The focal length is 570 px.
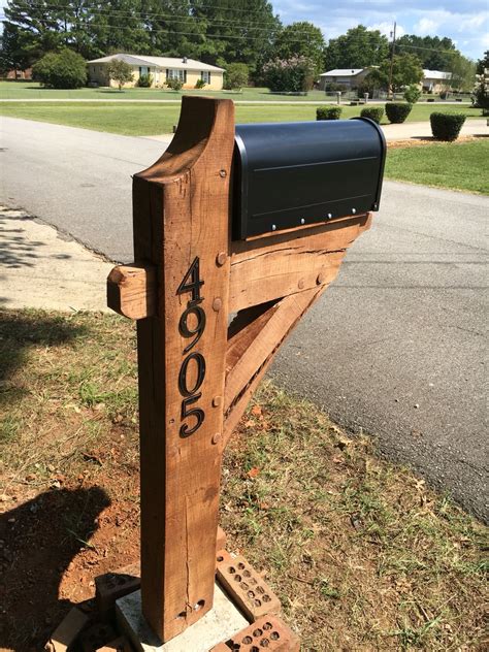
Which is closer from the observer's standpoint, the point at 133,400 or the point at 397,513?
the point at 397,513

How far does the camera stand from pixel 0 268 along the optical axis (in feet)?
19.4

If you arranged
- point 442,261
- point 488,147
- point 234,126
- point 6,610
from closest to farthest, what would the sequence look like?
point 234,126 → point 6,610 → point 442,261 → point 488,147

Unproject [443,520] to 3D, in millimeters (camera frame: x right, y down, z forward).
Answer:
(890, 871, 2572)

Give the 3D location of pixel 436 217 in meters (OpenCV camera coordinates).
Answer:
(3.01, -1.70, 8.98)

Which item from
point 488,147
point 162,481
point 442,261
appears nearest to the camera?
point 162,481

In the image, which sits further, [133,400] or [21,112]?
[21,112]

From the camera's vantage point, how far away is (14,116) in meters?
24.9

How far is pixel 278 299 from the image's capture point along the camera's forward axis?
168 centimetres

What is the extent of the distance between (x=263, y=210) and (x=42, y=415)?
231cm

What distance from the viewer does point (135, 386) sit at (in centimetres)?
354

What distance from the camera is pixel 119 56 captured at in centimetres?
6606

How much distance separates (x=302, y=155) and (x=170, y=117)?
87.1ft

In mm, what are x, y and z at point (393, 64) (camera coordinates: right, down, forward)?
(16513, -28970, 63594)

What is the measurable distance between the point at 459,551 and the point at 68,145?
15748 millimetres

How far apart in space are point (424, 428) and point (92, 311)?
2.78 metres

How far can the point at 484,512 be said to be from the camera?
2.66 meters

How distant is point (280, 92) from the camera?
6988 cm

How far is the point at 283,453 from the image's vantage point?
298 centimetres

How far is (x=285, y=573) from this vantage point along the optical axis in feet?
7.54

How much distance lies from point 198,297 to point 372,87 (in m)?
68.2

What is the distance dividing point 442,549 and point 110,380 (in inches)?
83.9

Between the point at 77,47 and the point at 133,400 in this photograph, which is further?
the point at 77,47
